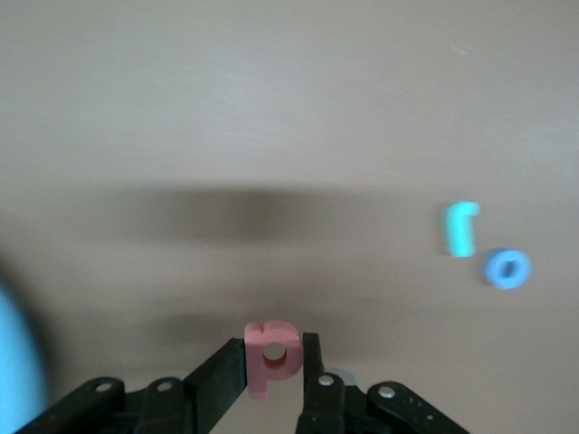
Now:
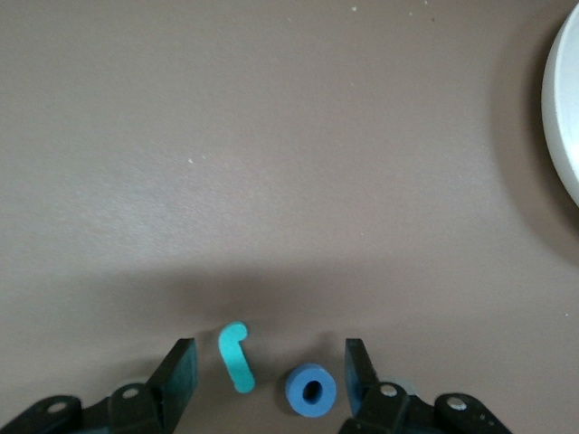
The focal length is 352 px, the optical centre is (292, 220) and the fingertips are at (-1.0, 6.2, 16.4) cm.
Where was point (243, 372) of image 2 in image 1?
[465, 240]
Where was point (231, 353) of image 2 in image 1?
[455, 223]
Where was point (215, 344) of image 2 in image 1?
[442, 215]
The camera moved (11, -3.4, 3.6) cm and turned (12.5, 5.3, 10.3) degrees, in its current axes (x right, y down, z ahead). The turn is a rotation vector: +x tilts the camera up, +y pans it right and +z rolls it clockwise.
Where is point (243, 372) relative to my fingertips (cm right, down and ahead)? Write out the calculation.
Same point in image 1: (465, 240)
Lens distortion: small
With the camera's turn undone = (465, 240) rotated by (-12.5, -5.3, -10.3) degrees = (438, 288)
Shift in x = 438 − 243 = 195 px
Pixels from centre = 438 − 292 = 146 px
Depth = (focal length × move right − pixels from centre × move ahead) / shift = (352 × 11 − 146 × 3.6) / 195 = (3872 − 525.6) / 195 = 3346.4 / 195 = 17.2 cm
Right of the camera = (x − centre x) × depth / focal length = (243 − 292) × 17.2 / 352 = -2.4 cm
Down from the camera = (y − centre y) × depth / focal length = (372 − 220) × 17.2 / 352 = 7.4 cm
Offset = (right, down, depth) − fingertips = (-2.4, 7.4, 17.2) − (-1.0, 6.2, 16.4) = (-1.4, 1.2, 0.8) cm
Between the fingers? maybe
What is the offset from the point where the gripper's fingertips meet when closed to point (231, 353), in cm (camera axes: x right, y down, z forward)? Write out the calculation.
Same point in image 1: (455, 223)
Lens distortion: small
With the camera's turn undone = (455, 223) rotated by (-12.5, -5.3, -10.3) degrees = (424, 273)
Shift in x = 424 − 231 = 193 px
Pixels from centre = 424 − 292 = 132 px
Depth = (focal length × move right − pixels from centre × move ahead) / shift = (352 × 11 − 132 × 3.6) / 193 = (3872 − 475.2) / 193 = 3396.8 / 193 = 17.6 cm
Right of the camera = (x − centre x) × depth / focal length = (231 − 292) × 17.6 / 352 = -3.1 cm
Down from the camera = (y − centre y) × depth / focal length = (353 − 220) × 17.6 / 352 = 6.7 cm
Offset = (right, down, depth) − fingertips = (-3.1, 6.7, 17.6) − (-1.0, 6.2, 16.4) = (-2.1, 0.5, 1.2) cm
Between the fingers? maybe
